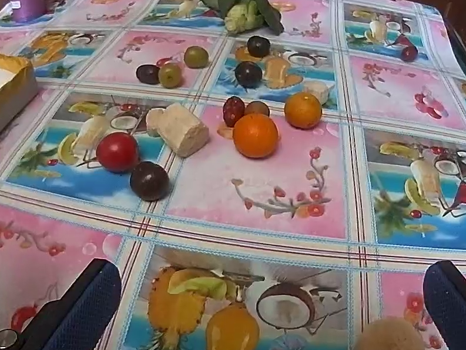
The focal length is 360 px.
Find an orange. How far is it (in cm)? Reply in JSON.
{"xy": [254, 132], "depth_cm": 26.7}
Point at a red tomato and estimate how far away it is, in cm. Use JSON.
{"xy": [117, 153], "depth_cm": 24.2}
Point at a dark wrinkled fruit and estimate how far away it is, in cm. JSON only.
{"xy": [248, 73], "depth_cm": 34.1}
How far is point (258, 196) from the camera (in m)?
0.254
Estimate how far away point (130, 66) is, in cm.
36.7
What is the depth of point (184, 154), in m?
0.269
